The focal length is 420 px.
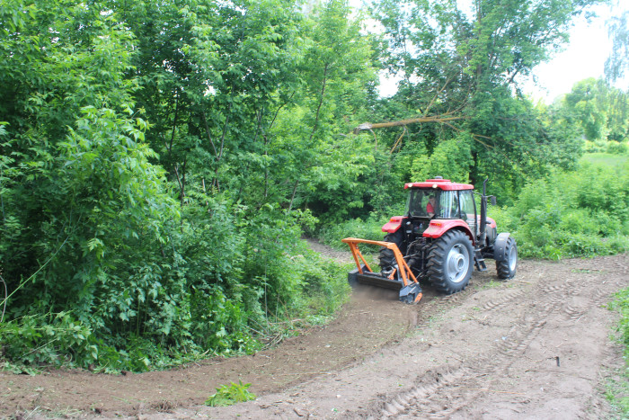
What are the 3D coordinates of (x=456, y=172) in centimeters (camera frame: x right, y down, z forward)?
(504, -134, 1484)

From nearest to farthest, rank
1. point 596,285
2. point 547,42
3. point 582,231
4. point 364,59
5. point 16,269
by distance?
point 16,269
point 596,285
point 364,59
point 582,231
point 547,42

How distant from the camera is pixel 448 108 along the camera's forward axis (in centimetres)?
1650

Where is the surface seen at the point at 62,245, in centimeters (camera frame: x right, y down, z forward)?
(-237, 34, 395)

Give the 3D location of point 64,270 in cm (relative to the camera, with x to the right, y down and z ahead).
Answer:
(-248, 60, 416)

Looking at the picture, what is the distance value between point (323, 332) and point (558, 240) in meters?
8.84

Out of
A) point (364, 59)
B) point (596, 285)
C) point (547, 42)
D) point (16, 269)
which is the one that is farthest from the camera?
point (547, 42)

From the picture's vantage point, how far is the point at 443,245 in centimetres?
719

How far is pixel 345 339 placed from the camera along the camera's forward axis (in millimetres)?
5672

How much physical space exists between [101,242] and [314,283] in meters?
3.94

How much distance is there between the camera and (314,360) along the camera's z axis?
503 centimetres

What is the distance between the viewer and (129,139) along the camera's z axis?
379 cm

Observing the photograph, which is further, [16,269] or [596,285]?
[596,285]

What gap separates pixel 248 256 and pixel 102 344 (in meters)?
2.22

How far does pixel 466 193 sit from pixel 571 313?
2811 millimetres

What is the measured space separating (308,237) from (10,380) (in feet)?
43.8

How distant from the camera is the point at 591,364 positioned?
4.54 meters

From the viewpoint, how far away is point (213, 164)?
6.37 m

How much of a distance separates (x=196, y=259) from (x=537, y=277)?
7.20 meters

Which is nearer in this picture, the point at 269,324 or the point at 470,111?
the point at 269,324

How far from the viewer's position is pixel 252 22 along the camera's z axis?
6.12 meters

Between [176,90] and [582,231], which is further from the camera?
[582,231]

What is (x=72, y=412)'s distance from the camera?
308 cm
